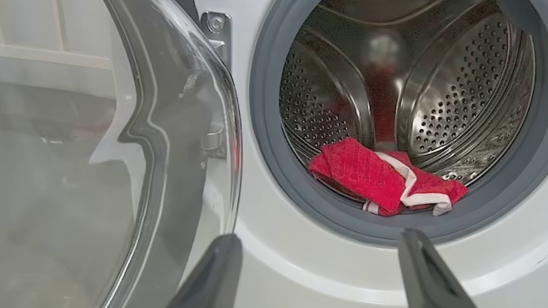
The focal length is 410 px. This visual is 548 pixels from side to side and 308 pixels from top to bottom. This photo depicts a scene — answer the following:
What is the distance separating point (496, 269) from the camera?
17.32 inches

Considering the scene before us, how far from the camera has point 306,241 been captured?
18.28 inches

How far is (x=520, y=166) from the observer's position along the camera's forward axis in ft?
1.302

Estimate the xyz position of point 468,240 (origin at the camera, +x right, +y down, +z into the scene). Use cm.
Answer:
(21.9, 9.9, 43.7)

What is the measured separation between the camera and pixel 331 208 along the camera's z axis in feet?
1.481

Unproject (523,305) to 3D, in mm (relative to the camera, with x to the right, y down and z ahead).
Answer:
(293, 180, 441)

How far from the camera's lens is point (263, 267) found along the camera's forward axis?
464 millimetres

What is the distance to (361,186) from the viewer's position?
0.478m

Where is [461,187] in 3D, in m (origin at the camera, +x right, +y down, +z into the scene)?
(0.218, 0.040, 0.455)

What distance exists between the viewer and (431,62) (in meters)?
0.624

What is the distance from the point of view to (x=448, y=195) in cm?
45.5

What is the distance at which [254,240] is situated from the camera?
0.463m

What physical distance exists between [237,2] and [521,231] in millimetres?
376
